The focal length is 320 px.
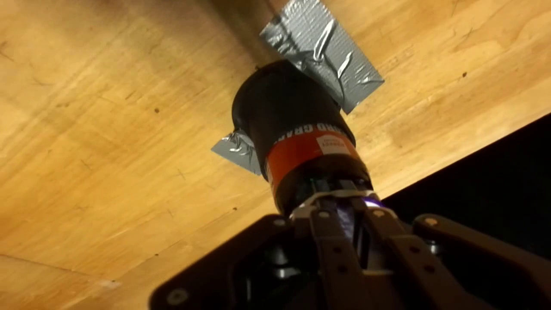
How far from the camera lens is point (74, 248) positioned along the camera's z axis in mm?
386

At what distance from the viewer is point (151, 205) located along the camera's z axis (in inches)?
14.15

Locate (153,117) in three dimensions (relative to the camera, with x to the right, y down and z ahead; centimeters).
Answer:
(-10.7, -3.3, 27.2)

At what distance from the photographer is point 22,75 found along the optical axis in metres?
0.221

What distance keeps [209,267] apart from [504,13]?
32.9 cm

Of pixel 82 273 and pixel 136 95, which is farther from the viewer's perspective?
pixel 82 273

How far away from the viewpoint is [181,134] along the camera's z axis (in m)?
0.293

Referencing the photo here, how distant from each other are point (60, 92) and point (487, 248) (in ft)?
0.912

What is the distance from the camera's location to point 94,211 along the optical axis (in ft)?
1.129

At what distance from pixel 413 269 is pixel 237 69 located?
0.210m

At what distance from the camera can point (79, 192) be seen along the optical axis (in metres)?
0.318

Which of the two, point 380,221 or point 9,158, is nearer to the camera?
point 380,221

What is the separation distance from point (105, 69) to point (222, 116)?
0.325ft

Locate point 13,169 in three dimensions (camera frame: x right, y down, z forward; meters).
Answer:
(-0.232, 0.011, 0.278)

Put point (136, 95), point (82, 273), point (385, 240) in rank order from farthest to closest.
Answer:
point (82, 273)
point (136, 95)
point (385, 240)

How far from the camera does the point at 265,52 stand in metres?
0.251

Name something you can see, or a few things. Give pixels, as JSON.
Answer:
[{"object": "pale rubber band", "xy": [341, 193]}]

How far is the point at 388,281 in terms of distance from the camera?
0.093 meters
